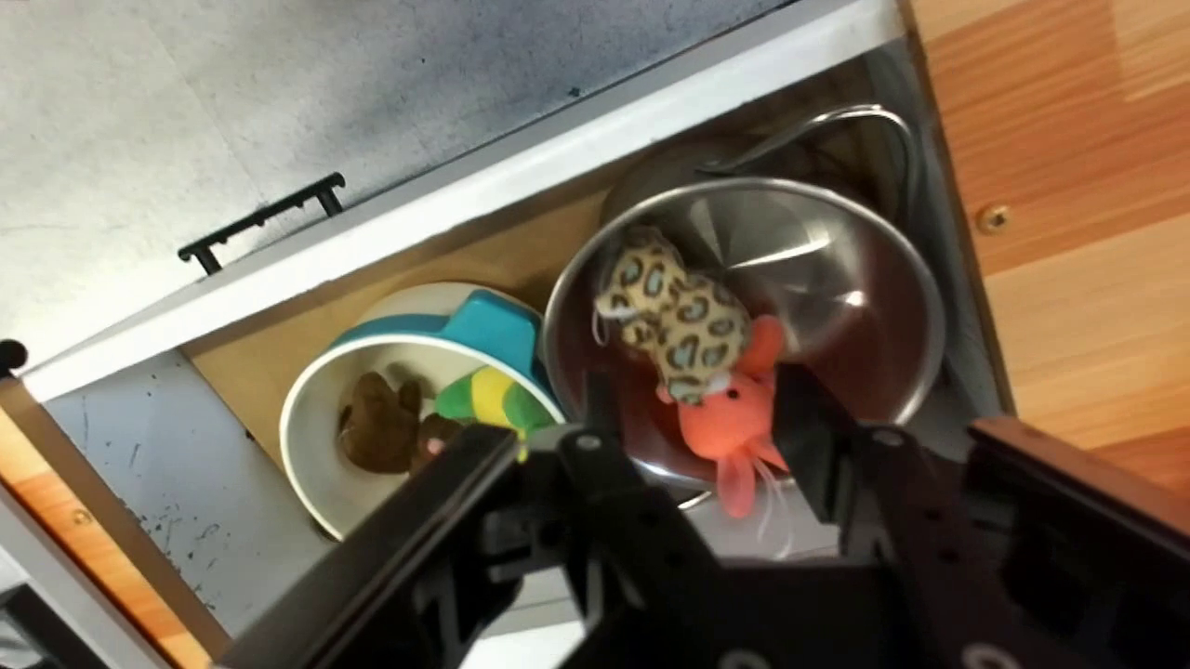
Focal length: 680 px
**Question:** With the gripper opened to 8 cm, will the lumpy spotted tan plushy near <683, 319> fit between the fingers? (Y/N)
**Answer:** Y.

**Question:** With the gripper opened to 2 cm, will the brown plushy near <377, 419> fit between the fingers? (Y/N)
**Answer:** N.

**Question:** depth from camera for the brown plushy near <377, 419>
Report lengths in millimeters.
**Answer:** Roughly 299 mm from the viewpoint.

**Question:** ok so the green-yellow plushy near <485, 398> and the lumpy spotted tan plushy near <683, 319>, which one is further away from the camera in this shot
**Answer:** The green-yellow plushy sits farther back.

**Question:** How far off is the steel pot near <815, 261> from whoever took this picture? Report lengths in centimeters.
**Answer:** I'd estimate 26.5 cm.

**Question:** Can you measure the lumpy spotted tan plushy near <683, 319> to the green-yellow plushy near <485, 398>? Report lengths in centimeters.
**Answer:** About 9.3 cm apart.

